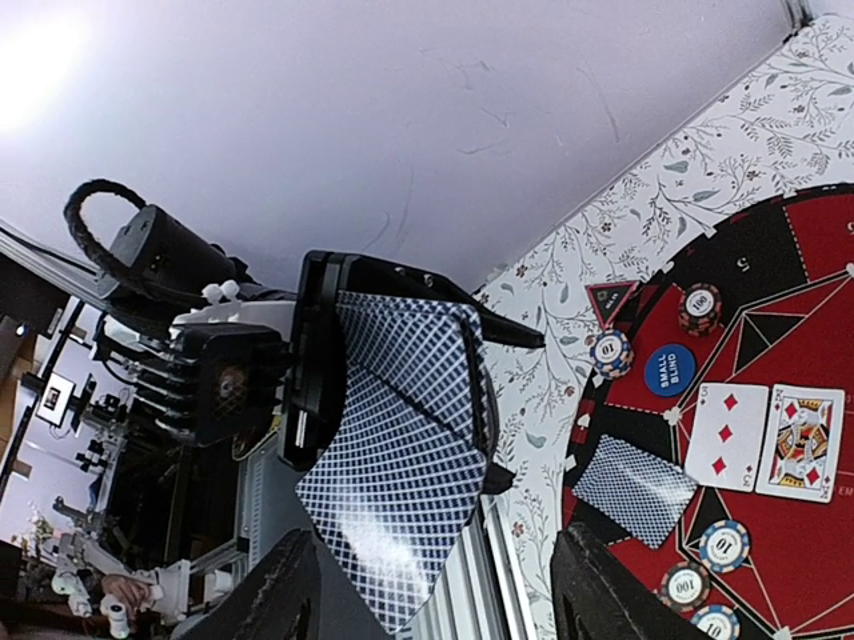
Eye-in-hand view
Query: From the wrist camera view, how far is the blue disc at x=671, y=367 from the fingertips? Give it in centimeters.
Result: ~33.8 centimeters
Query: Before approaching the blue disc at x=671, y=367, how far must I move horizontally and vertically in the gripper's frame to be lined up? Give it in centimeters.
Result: 21.2 centimeters to the right, 10.4 centimeters down
